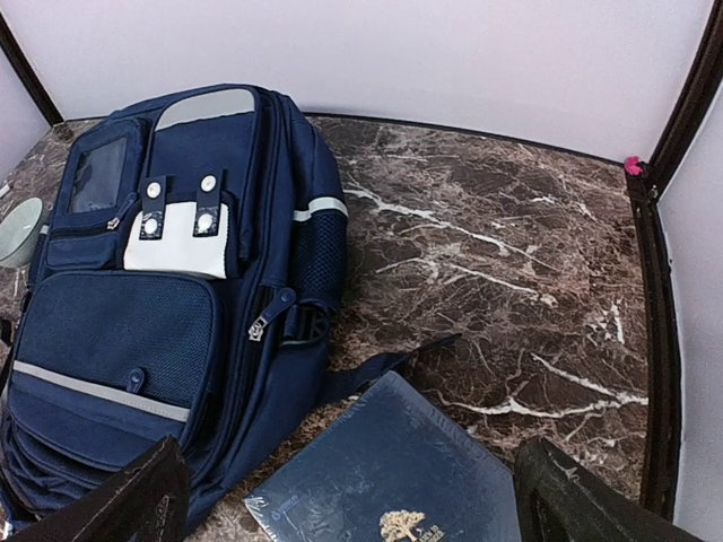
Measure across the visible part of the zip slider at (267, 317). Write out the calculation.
True size ≈ 4.6 cm
Opposite edges: (249, 338), (292, 290)
Size in pixels = √((292 - 249)² + (338 - 290)²) = 64 px
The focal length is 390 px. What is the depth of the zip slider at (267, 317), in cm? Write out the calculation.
Distance = focal length · true size / size in pixels = 390 · 4.6 / 64 = 28.0 cm
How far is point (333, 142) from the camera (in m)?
0.464
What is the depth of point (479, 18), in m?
0.350
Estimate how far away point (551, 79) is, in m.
0.375
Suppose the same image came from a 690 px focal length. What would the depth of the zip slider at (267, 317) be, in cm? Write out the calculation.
Distance = focal length · true size / size in pixels = 690 · 4.6 / 64 = 49.6 cm
